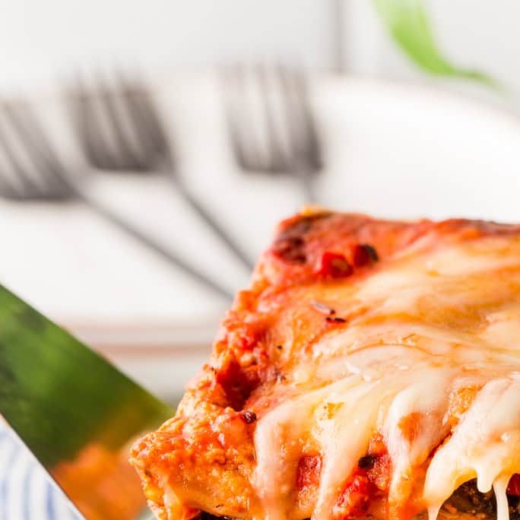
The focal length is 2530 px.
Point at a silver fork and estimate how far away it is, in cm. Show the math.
Location: (134, 141)
Opposite edges: (74, 79), (249, 268)
Span in pixels = sqrt((249 - 74)^2 + (268 - 79)^2) = 258 px
Real span: about 7.2 cm
Depth = focal length * real span / span in pixels = 2530 * 7.2 / 258 = 70.6 cm
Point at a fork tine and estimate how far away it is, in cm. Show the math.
Location: (270, 118)
Opposite edges: (261, 63), (277, 171)
Span in pixels = sqrt((277 - 261)^2 + (171 - 63)^2) = 109 px
Real span: about 3.1 cm
Depth = focal length * real span / span in pixels = 2530 * 3.1 / 109 = 72.0 cm
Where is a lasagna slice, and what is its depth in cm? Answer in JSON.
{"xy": [496, 467], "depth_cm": 39.1}
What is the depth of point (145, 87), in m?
0.714
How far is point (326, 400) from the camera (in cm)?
40.6
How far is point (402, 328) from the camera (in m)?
0.420
